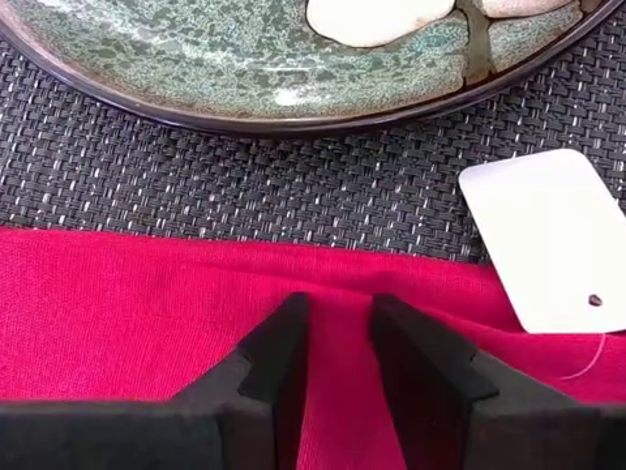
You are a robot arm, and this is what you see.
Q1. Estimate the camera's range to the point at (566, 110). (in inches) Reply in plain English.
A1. Roughly 4.6 in from the viewpoint.

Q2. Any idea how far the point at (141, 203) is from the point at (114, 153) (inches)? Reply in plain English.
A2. It's about 0.7 in.

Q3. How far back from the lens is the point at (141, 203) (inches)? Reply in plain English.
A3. About 4.6 in.

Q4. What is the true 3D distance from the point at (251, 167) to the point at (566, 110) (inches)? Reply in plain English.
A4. Just about 3.4 in.

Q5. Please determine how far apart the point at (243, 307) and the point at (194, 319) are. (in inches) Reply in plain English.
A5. Estimated: 0.5 in.

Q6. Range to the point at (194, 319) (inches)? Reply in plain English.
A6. Depth: 4.1 in.

